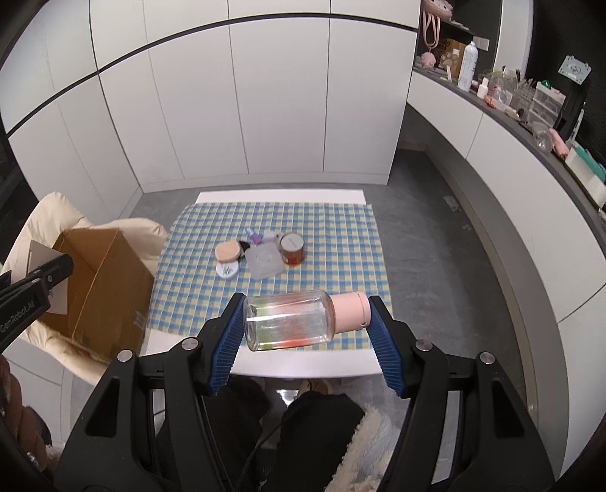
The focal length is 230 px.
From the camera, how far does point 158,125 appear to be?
109.3 cm

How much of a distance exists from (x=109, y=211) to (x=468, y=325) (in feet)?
7.078

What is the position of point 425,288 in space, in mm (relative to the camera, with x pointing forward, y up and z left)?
(1009, -239, -583)

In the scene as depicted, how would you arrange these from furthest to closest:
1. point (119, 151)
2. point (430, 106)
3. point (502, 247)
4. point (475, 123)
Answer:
point (119, 151) > point (502, 247) > point (430, 106) > point (475, 123)

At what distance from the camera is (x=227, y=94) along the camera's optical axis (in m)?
1.011

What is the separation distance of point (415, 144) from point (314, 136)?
114.6 centimetres

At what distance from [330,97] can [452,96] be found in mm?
625

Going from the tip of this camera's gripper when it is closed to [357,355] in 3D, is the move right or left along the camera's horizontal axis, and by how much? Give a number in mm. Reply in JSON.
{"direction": "right", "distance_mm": 105}

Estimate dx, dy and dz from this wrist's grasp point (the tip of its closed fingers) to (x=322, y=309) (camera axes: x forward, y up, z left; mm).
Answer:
(-27, 5, -7)

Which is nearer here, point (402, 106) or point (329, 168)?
point (402, 106)

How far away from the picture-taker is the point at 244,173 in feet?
4.673

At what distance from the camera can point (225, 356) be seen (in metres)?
0.076

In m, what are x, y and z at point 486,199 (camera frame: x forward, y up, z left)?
(1.136, 0.253, -1.155)

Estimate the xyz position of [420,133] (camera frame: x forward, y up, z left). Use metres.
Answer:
(1.732, 0.939, -1.029)

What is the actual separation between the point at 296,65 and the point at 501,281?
161.7 cm

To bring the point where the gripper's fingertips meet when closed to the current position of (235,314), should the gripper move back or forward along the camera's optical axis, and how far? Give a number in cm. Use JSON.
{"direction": "back", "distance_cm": 3.4}

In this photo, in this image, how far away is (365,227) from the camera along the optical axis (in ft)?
2.088

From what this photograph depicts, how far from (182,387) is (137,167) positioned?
1.804m

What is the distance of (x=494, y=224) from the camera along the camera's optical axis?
1.079m

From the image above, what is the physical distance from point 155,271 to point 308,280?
45.6 cm

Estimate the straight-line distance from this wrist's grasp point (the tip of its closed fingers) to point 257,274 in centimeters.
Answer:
41.7

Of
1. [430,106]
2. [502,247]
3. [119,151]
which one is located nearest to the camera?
[430,106]

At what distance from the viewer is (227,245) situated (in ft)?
1.828

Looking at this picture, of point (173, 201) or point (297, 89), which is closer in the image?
point (297, 89)

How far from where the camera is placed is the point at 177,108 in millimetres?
1033

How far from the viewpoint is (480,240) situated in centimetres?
119.6

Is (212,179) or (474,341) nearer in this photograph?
(474,341)
